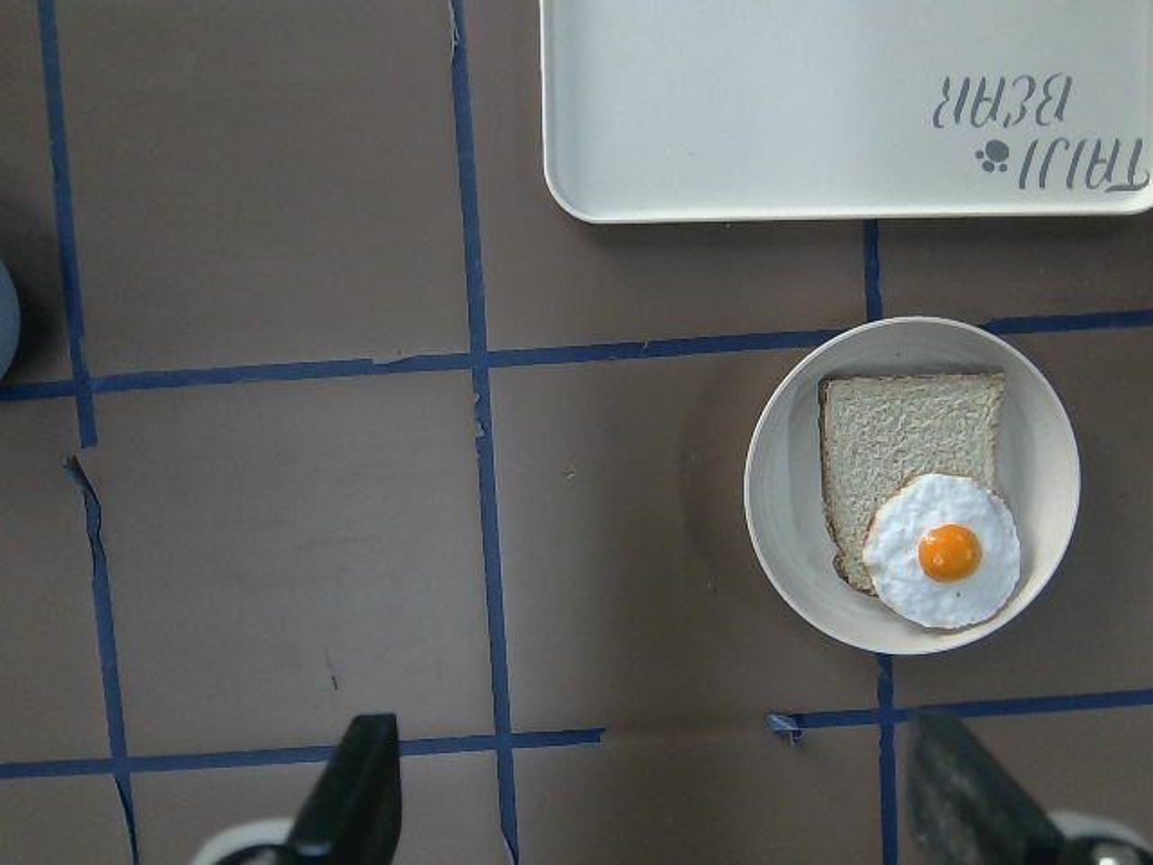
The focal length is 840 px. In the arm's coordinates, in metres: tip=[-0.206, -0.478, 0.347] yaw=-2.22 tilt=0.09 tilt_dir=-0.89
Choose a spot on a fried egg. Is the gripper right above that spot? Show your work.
Fried egg: at (943, 548)
Spot straight below the gripper: (595, 514)
Error right in the image ≈ 0.201 m
Error up in the image ≈ -0.021 m
Image right, in the arm's axes = (cos(yaw), sin(yaw)) = (cos(-2.22), sin(-2.22)) = (-0.605, -0.797)
Image up, in the arm's axes = (-sin(yaw), cos(yaw)) = (0.797, -0.605)
Move = error right * image right + error up * image up = 0.201 * (-0.605, -0.797) + (-0.021) * (0.797, -0.605) = (-0.138, -0.147) m
Target = tip + move = (-0.206, -0.478) + (-0.138, -0.147) = (-0.344, -0.625) m
Length of the move = sqrt((-0.138)^2 + (-0.147)^2) = 0.202 m
Lined up (within 0.02 m)? 0.202 >= 0.02, so no
